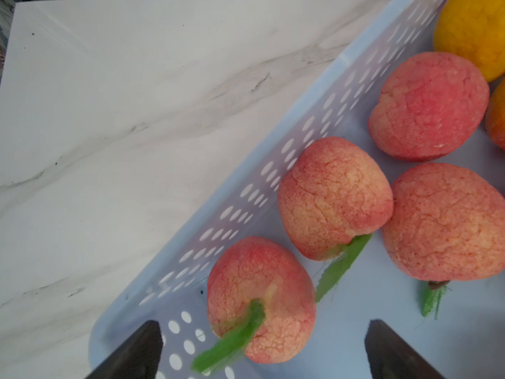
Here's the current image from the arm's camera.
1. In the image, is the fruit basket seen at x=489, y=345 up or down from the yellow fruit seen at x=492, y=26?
Down.
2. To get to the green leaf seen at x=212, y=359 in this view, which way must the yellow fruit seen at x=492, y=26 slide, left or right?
Left.
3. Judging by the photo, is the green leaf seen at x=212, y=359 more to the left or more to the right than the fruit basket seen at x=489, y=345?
Left.
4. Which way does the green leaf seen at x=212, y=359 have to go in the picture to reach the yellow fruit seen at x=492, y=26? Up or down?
Up.
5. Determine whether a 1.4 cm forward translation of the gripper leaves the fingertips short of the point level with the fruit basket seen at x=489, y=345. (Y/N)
Y.
